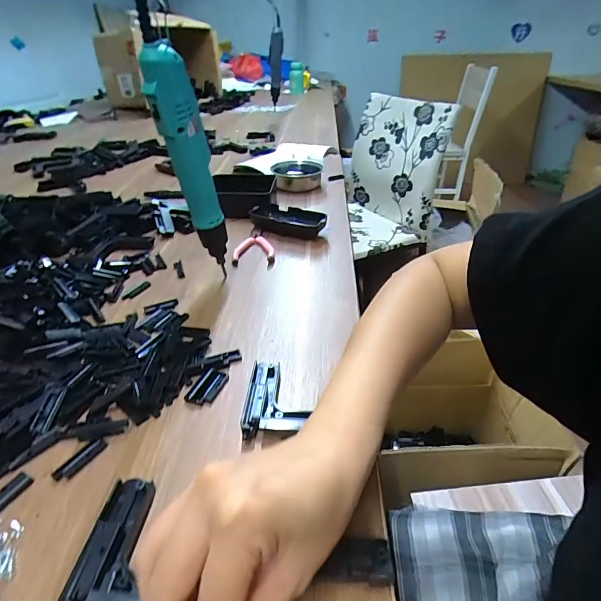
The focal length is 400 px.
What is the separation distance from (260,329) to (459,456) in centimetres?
41.2

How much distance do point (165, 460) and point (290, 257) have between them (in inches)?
12.03

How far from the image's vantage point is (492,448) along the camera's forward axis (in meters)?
0.603

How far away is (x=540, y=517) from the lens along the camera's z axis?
0.420 m

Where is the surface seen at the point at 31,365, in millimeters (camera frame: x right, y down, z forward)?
(-231, 56, 341)

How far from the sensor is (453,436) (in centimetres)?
94.2

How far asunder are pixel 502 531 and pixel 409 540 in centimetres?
9.7

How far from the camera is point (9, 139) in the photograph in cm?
114.3

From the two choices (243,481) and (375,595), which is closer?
(243,481)

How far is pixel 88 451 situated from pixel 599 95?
2.697m

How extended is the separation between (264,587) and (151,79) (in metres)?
0.361

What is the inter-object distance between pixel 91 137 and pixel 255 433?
1508mm

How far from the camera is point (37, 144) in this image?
3.727 feet

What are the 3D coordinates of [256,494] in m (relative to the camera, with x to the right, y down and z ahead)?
(-0.018, 0.082, 0.167)

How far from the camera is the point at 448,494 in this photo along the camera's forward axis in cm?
57.1

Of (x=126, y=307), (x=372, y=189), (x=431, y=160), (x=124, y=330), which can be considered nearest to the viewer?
(x=124, y=330)

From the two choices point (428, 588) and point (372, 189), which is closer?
point (428, 588)

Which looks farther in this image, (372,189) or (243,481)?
(372,189)

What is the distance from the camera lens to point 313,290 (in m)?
0.459

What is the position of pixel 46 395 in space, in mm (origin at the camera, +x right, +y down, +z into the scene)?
(-199, 75, 311)

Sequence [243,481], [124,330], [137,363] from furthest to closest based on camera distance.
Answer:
[124,330], [137,363], [243,481]

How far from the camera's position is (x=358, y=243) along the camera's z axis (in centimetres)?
124.3

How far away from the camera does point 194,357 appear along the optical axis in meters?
0.356
